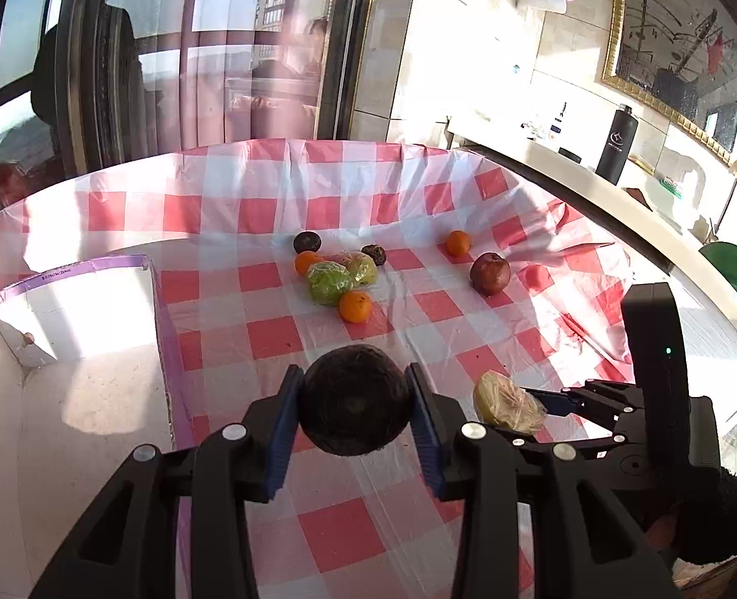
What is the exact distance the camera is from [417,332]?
15.21 inches

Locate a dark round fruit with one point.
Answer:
(356, 401)

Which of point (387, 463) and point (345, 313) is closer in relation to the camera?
point (387, 463)

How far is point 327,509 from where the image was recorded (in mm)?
215

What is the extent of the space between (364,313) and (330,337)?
48mm

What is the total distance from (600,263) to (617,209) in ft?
0.71

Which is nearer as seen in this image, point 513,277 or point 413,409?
point 413,409

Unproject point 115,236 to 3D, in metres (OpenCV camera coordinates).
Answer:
(-0.334, -0.084, 0.308)

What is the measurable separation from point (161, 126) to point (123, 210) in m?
0.30

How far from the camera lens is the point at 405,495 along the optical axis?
0.23m

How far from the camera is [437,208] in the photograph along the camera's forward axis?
0.55 m

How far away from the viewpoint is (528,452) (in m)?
0.07

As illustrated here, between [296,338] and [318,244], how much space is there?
0.17 metres

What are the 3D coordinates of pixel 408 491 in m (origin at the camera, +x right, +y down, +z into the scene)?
(0.037, 0.169, 0.237)

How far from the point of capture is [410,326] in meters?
0.39

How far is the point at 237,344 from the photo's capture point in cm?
32.3

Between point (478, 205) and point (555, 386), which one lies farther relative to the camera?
point (478, 205)

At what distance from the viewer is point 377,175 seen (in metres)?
0.48
